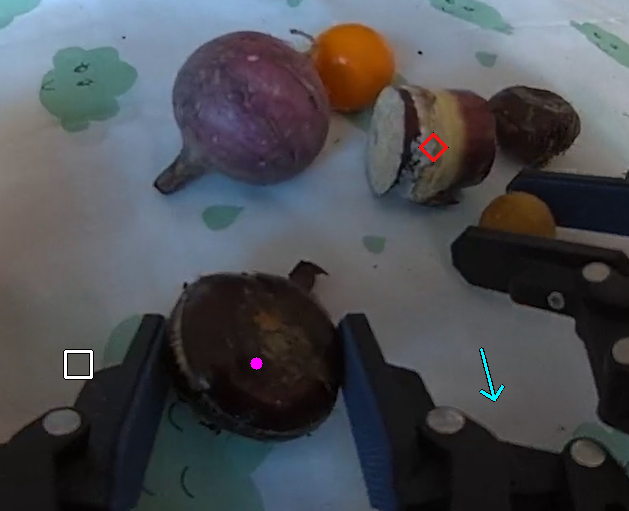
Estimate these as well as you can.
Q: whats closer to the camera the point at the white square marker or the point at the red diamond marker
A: point at the white square marker
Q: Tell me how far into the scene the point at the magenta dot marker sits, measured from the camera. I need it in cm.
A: 10.0
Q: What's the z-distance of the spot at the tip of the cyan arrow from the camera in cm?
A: 12.9
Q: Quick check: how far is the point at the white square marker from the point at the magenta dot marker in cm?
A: 5.5
